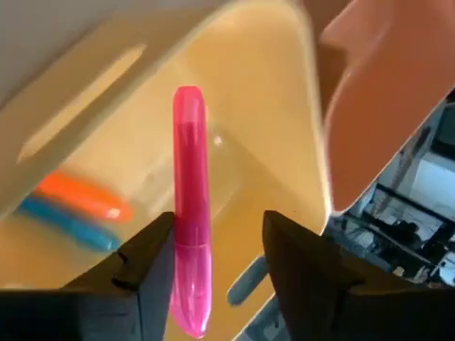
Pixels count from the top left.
Measured along the approach axis, the fingertips are short of the orange marker at (79, 197) by 54 mm.
The distance separating the pink marker at (189, 208) from the fingertips is 16 mm.
The side-to-side move that centers the gripper on the orange marker at (79, 197) is 71 mm to the left.
